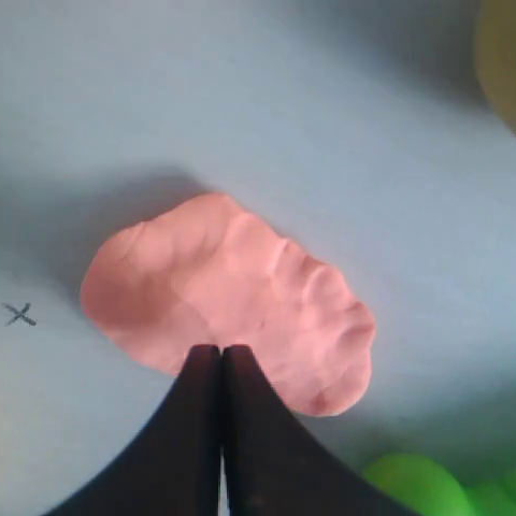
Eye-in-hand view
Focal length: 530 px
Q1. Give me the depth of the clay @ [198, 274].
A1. About 13.8cm

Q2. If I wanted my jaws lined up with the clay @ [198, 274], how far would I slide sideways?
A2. Left 0.6cm

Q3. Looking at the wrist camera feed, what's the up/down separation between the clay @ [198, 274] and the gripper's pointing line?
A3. Up 1.6cm

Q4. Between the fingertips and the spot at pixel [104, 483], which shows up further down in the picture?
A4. The spot at pixel [104, 483]

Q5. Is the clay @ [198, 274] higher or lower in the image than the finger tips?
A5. Higher

